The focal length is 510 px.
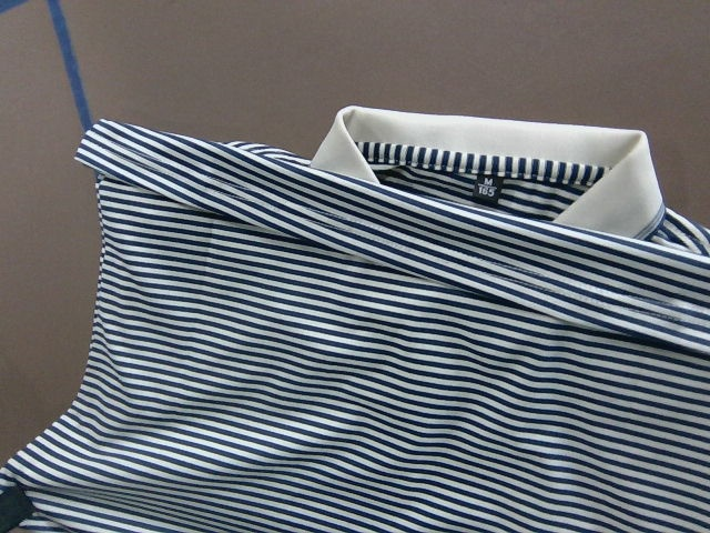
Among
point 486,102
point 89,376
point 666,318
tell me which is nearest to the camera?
point 666,318

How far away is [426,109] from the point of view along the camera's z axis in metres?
0.289

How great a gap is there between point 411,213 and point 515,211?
0.059m

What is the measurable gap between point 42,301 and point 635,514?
38.5 cm

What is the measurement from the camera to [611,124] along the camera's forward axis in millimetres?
272

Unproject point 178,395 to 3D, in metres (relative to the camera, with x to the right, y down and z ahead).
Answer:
(-0.108, 0.080, 0.312)

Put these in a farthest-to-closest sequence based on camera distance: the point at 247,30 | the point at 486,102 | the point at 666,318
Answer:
1. the point at 247,30
2. the point at 486,102
3. the point at 666,318

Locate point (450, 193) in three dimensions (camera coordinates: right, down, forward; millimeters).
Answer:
(53, -40, 290)

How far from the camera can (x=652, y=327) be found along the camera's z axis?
0.259 meters

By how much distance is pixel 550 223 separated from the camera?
27.0 cm

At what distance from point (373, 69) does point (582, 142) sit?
4.78 inches

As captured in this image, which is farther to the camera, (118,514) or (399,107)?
(118,514)

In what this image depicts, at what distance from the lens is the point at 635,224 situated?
26.5cm

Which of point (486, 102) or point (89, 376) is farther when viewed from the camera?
point (89, 376)

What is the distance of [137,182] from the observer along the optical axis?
0.302 metres

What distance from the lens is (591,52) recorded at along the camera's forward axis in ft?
0.888

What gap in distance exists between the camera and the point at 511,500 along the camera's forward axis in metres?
0.289

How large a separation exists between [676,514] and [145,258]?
0.325m

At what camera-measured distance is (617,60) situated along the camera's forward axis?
269 mm

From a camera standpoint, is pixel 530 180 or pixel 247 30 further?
pixel 247 30

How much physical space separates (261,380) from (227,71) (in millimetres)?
187

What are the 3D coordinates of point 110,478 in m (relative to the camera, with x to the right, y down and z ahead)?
(-0.147, 0.127, 0.306)

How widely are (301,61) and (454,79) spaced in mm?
89
